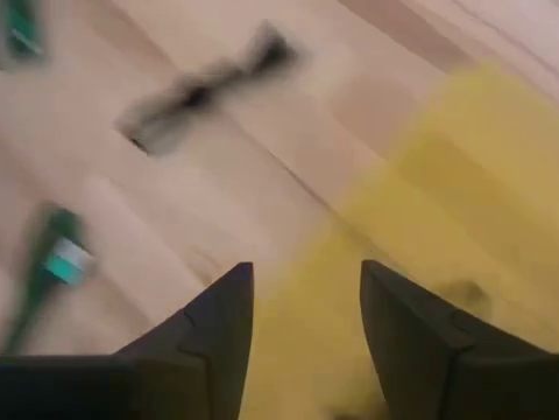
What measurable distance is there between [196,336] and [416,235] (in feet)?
0.675

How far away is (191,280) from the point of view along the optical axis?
249mm

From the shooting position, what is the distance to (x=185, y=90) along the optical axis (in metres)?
0.267

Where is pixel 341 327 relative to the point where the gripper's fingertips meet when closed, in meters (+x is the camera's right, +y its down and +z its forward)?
(0.030, 0.054, 0.128)

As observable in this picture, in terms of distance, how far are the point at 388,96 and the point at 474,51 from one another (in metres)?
0.066

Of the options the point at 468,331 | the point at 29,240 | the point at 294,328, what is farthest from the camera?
the point at 29,240

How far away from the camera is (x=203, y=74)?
0.881 ft

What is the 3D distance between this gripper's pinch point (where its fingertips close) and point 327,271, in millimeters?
137

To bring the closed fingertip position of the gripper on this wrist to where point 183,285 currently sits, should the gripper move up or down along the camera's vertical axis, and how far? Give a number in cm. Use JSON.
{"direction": "down", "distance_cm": 3.0}

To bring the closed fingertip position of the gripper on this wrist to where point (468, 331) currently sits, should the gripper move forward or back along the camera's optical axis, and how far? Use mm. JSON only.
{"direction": "back", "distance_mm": 43}

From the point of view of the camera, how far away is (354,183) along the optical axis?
25.0 cm

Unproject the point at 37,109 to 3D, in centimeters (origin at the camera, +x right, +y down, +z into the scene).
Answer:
(-17.7, -7.4, 27.4)

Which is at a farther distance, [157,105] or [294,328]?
[157,105]

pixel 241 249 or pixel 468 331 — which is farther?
pixel 241 249

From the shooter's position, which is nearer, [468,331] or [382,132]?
[468,331]

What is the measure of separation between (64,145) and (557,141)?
33.4 cm

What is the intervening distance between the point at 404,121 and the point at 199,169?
141 millimetres

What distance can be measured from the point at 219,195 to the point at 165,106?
75mm

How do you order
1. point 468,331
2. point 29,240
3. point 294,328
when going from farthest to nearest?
point 29,240 > point 294,328 > point 468,331

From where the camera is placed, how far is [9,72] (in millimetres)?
280

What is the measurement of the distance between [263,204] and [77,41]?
18.8 cm

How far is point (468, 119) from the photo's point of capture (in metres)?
0.250

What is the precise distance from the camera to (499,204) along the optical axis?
0.791 feet

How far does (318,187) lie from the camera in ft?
0.825

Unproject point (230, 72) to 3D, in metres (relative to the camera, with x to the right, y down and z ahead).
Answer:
(-0.035, -0.096, 0.267)

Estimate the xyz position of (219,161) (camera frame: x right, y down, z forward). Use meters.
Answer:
(-0.041, -0.033, 0.259)

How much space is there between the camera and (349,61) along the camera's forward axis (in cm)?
26.2
